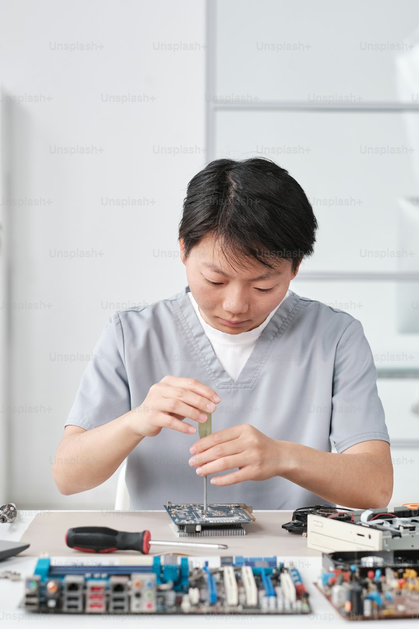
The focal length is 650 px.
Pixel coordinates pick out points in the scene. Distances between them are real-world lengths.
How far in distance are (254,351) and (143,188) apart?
2082 millimetres

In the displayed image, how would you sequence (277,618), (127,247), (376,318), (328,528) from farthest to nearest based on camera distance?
(127,247) > (376,318) > (328,528) > (277,618)

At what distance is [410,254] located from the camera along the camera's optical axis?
2909mm

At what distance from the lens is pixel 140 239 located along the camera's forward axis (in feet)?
11.2

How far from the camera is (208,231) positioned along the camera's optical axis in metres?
1.25

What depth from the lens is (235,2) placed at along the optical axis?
290cm

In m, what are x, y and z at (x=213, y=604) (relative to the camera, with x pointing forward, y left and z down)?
(0.72, 0.00, 0.32)

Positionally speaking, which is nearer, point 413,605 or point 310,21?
point 413,605

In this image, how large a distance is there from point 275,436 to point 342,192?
170cm

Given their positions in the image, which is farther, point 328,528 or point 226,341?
point 226,341

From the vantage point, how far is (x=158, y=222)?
3401 mm

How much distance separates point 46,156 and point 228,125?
1051 millimetres

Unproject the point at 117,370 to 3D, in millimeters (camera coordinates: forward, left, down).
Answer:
(1476, 209, 129)

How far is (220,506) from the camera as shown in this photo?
1.16m

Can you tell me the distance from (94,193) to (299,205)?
2.28 meters

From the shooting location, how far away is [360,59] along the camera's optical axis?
291 centimetres

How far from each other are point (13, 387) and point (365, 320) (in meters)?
1.85

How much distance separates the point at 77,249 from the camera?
11.2 feet

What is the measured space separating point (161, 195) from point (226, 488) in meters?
2.24

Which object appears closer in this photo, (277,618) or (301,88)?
(277,618)

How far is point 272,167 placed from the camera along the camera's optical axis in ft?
4.31

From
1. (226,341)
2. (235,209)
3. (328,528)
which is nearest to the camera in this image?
(328,528)

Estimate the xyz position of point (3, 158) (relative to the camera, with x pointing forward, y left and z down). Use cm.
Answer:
(326, 104, -79)
